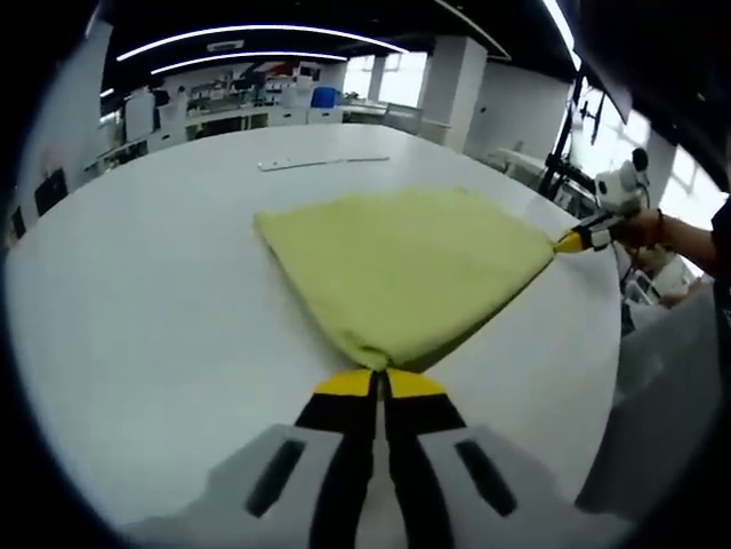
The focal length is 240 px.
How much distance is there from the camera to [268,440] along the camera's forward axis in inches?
2.18

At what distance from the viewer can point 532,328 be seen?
18.3 cm

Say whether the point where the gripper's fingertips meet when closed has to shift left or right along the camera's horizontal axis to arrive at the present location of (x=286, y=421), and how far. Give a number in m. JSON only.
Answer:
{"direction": "left", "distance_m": 0.046}

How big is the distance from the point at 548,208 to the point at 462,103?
4.027 meters

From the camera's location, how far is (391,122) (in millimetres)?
2345

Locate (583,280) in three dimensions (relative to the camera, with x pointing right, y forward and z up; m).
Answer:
(0.316, 0.270, -0.016)

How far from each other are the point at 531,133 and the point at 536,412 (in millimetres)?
4903

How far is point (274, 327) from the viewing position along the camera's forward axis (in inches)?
5.93

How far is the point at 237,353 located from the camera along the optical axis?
129 mm

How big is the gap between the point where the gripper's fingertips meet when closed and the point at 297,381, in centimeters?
4.6

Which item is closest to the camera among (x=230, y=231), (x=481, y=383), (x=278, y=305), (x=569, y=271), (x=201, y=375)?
(x=201, y=375)

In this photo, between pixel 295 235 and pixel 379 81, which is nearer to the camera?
pixel 295 235

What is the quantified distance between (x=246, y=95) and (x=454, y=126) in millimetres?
4480

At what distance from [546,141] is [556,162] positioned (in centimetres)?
391.8

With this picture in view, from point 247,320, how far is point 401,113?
2.813 meters

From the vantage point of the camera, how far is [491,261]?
0.813ft

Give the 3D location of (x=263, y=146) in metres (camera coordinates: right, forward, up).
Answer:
(-0.294, 0.518, 0.319)

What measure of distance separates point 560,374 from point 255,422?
22.5 centimetres

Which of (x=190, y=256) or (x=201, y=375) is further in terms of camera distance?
(x=190, y=256)

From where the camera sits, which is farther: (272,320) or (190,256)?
(190,256)

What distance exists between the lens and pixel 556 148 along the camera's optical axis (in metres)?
0.666

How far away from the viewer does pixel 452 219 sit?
1.029 feet

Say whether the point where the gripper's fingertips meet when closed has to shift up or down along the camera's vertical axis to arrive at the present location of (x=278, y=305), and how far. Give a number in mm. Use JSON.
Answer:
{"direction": "up", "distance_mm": 24}

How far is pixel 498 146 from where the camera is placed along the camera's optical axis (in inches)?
150.52

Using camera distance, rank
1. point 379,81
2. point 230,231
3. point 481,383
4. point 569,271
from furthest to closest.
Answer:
point 379,81 → point 569,271 → point 230,231 → point 481,383

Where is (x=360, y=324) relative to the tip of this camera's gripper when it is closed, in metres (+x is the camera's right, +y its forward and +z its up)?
(-0.008, 0.022, 0.017)

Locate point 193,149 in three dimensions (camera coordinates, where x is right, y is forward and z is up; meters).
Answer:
(-0.570, 0.518, 0.376)
